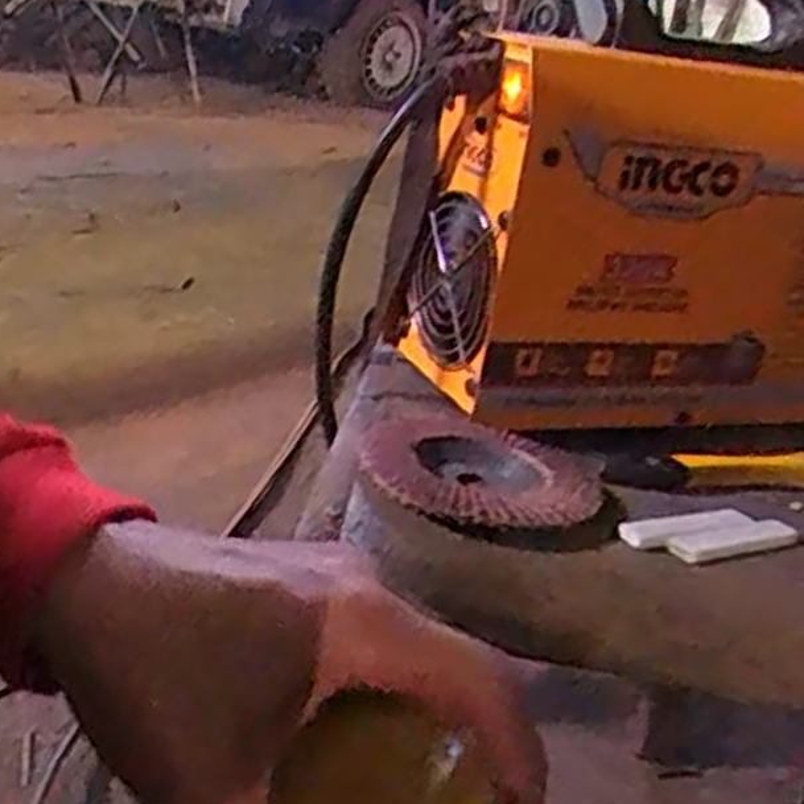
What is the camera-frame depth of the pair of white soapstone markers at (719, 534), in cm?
41.3
